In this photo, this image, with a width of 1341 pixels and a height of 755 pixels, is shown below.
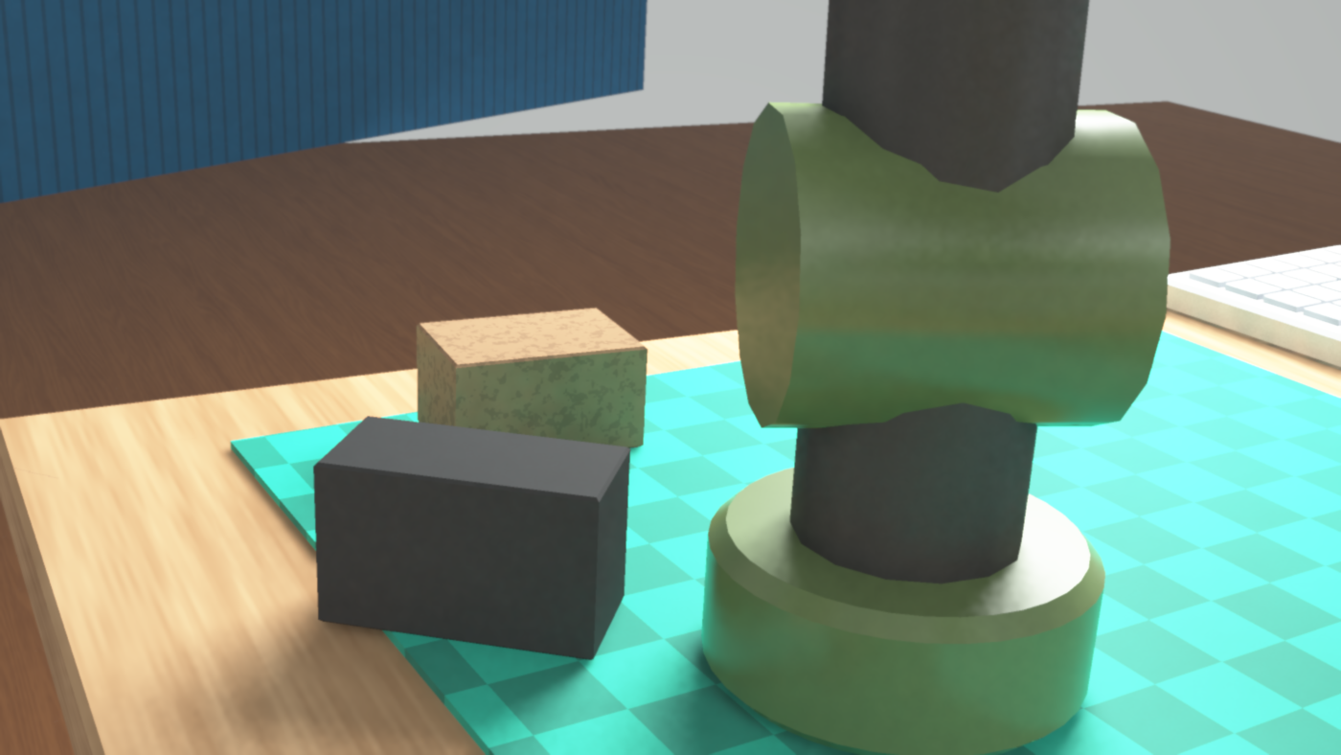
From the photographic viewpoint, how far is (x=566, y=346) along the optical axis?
0.48 meters

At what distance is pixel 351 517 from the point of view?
36.6cm

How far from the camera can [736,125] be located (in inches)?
211.55

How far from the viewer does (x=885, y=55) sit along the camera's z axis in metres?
0.31

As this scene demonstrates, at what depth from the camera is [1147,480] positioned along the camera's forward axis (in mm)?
486

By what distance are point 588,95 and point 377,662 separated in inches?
214.62

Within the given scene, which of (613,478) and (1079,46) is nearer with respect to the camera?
(1079,46)

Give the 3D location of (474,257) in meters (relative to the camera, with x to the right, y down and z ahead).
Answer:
(-0.458, -0.281, 3.638)

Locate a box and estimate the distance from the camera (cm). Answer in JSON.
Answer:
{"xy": [534, 377], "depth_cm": 46.7}

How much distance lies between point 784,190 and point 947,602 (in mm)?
93

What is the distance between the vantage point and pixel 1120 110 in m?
6.05

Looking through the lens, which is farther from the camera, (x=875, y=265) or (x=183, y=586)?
(x=183, y=586)

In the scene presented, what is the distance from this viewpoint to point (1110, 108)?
607.9 cm

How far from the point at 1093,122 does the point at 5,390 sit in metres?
2.68

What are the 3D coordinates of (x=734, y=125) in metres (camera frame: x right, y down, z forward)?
(0.219, -0.865, 5.355)

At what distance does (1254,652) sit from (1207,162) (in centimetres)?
509.5

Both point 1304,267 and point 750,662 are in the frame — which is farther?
point 1304,267

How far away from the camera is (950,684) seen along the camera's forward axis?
0.32 metres
